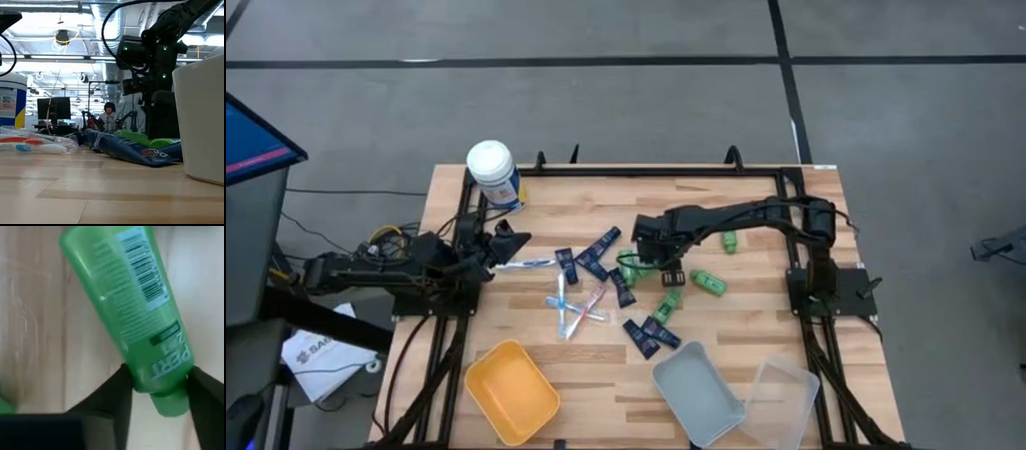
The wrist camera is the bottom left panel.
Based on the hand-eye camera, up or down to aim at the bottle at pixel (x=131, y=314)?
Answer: up
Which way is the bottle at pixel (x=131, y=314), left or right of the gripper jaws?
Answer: left
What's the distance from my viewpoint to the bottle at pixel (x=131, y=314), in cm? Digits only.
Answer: 8.5
